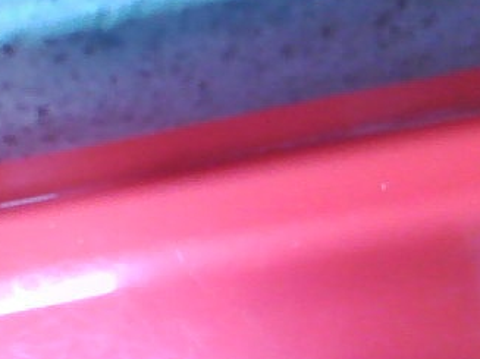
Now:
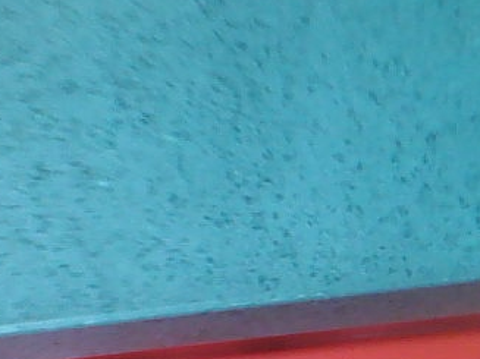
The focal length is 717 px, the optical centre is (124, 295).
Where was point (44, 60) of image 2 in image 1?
out of view
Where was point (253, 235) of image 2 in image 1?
out of view
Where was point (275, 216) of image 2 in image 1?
out of view
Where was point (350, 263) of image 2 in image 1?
out of view
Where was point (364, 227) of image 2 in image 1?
out of view
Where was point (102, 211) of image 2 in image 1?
out of view
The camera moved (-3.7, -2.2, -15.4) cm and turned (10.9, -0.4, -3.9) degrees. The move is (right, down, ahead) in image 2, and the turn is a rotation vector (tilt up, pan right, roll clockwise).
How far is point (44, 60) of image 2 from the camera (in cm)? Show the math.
In image 1: out of view, so can't triangulate
Depth: about 28.3 cm
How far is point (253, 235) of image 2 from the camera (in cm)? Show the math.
In image 1: out of view, so can't triangulate
Depth: about 24.9 cm
